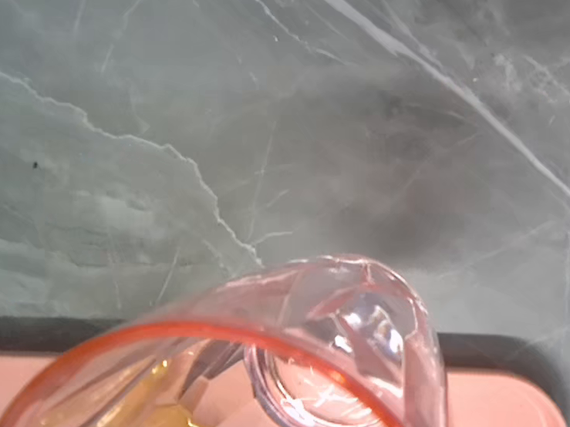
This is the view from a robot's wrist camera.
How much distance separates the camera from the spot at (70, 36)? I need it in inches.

10.3 in

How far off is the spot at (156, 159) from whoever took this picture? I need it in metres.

0.256 m

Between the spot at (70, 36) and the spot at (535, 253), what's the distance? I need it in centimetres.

21.9 cm

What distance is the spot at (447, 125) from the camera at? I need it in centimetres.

21.4 cm

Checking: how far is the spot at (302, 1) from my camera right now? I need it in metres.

0.229 m

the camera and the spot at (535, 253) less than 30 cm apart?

Yes

